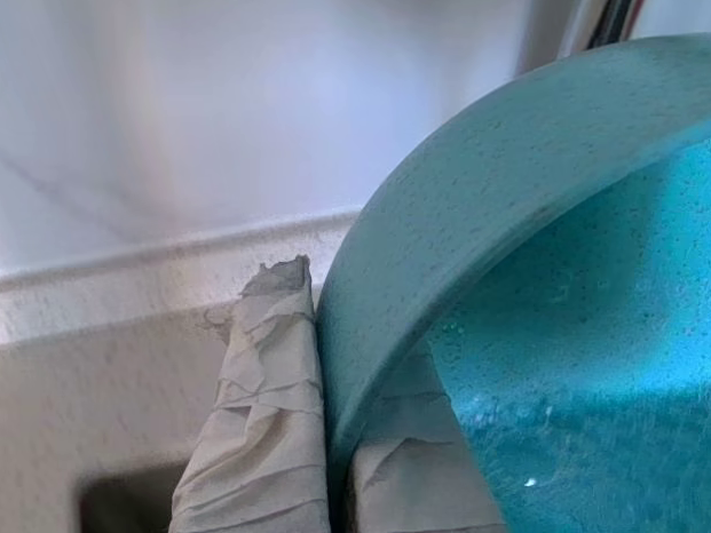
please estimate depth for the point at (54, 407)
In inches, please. approx. 15.2 in
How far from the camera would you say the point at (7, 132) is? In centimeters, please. approx. 33.2 cm
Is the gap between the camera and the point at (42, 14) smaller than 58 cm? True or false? true
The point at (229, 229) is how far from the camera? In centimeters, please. approx. 41.5 cm
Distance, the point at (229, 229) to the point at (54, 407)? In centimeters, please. approx. 14.0 cm
